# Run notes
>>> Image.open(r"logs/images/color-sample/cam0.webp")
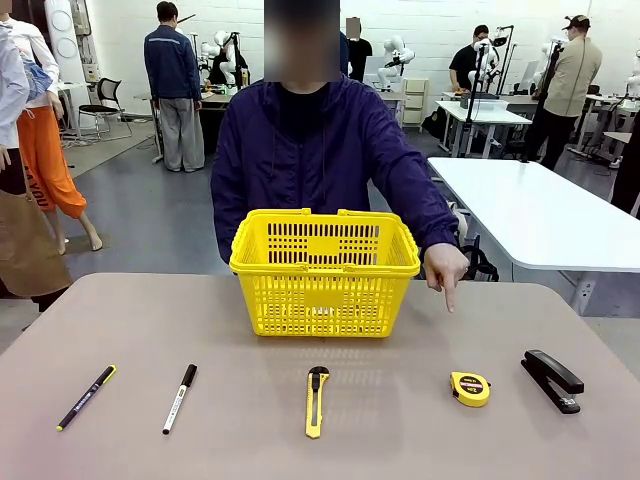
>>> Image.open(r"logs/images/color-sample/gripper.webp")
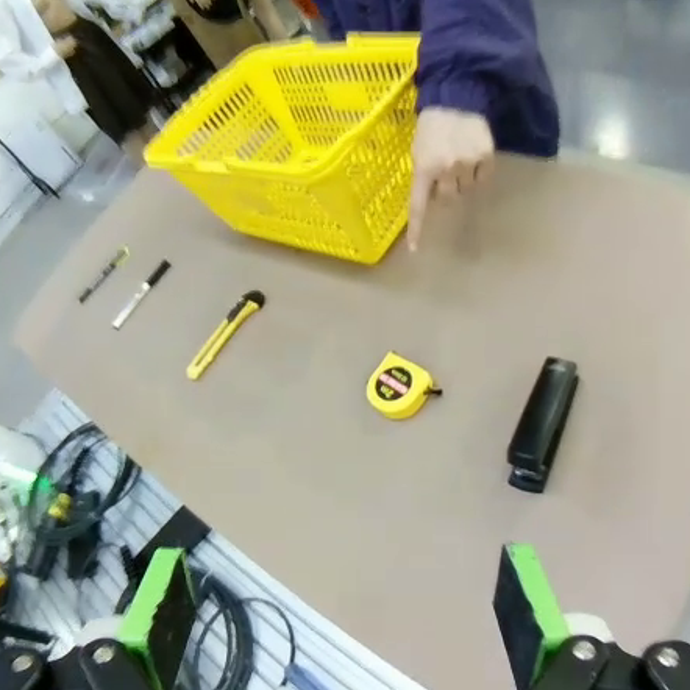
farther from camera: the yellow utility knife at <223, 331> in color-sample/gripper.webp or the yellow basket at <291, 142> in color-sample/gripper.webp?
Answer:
yellow basket
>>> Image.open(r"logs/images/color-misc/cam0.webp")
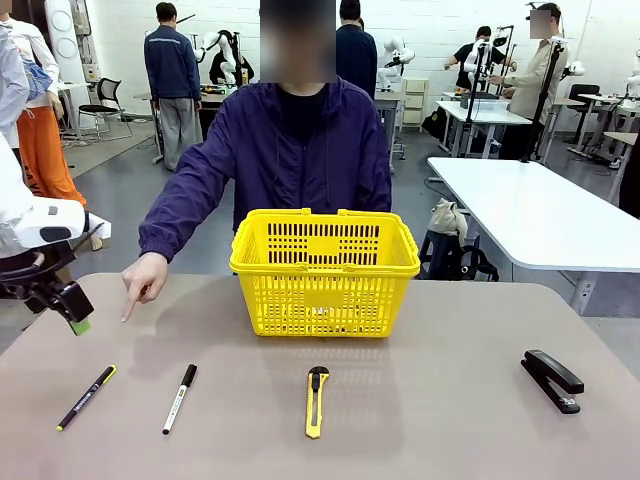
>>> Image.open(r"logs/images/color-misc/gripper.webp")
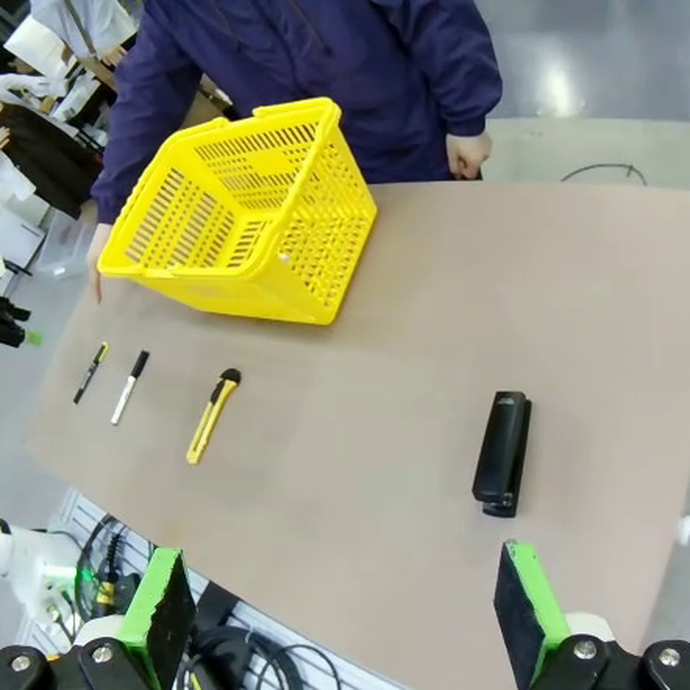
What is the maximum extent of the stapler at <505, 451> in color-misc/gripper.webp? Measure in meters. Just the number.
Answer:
0.122
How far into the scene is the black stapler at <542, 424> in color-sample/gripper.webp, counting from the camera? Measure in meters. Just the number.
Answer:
0.447
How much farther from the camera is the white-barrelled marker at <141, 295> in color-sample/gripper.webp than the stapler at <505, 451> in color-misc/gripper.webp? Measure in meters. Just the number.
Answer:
0.363
